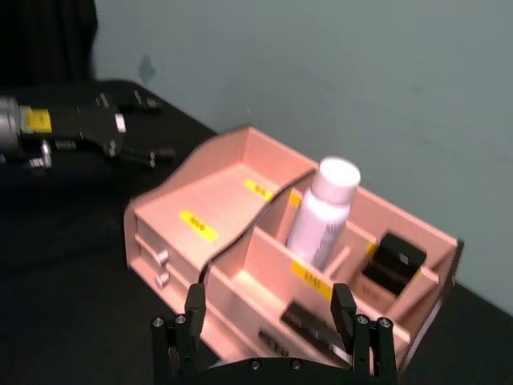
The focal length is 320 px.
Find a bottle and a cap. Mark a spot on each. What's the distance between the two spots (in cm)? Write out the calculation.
Bottle: pixel (319, 220), depth: about 26.4 cm
Cap: pixel (337, 178), depth: about 24.9 cm
Offset in the image plane: about 3.7 cm
Depth offset = 26.4 - 24.9 = 1.5 cm
Straight-line distance = sqrt(offset in the image plane^2 + depth offset^2) = sqrt(3.7^2 + 1.5^2) = 4.0 cm
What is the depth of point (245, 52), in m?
0.578
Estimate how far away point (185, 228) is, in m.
0.319
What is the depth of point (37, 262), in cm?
34.5
